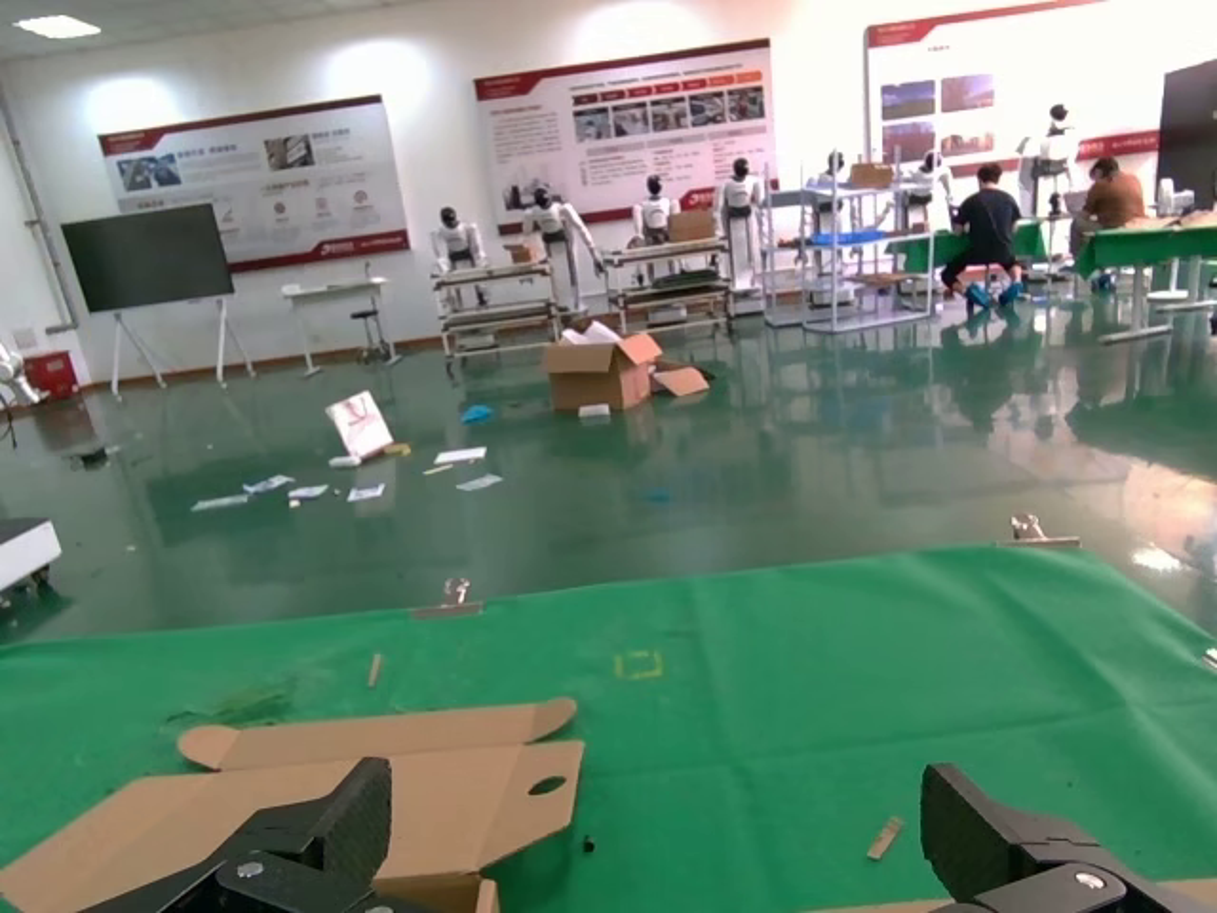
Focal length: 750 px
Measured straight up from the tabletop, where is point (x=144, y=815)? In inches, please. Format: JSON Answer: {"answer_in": 1.0}
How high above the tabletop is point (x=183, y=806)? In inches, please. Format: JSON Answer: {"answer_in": 0.8}
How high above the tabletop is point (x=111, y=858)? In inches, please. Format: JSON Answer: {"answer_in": 1.4}
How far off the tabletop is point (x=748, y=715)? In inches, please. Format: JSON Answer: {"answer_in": 0.0}
